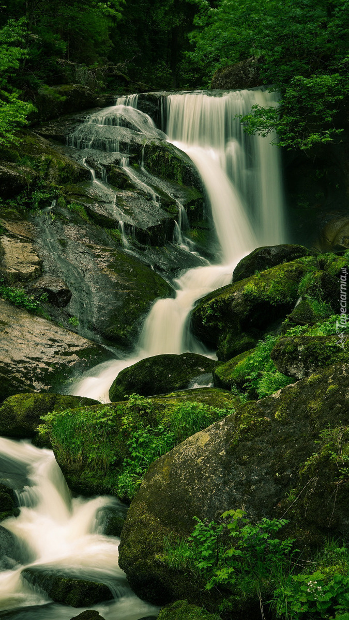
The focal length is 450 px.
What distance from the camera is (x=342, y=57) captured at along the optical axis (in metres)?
12.8

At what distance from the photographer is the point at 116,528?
4.66 meters

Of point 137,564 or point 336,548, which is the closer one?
point 336,548

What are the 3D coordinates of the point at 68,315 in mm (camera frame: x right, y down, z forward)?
(-2433, 136, 10250)

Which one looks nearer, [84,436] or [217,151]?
[84,436]

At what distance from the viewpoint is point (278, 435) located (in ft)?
11.9

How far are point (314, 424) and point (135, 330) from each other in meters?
6.97

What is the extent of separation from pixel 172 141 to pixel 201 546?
1620 cm

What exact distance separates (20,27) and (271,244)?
965 centimetres

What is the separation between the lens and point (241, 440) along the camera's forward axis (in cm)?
372

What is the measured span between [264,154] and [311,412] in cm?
1425

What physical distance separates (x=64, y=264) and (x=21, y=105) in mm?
4272

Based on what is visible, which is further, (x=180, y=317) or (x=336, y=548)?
(x=180, y=317)

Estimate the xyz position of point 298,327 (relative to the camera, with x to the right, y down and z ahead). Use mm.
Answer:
(1641, 236, 5906)

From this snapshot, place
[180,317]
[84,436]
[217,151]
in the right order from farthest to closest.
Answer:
[217,151] → [180,317] → [84,436]

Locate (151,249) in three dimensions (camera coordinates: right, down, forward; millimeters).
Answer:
(-654, -1693, 12555)

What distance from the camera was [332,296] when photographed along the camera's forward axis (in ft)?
22.9

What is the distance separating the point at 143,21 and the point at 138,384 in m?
29.9

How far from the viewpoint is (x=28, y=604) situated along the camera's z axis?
382cm

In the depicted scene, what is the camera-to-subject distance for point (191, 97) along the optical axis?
57.9 ft

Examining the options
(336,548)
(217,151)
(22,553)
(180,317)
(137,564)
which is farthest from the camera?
(217,151)

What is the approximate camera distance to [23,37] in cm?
1561

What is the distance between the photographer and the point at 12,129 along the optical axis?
12172 millimetres
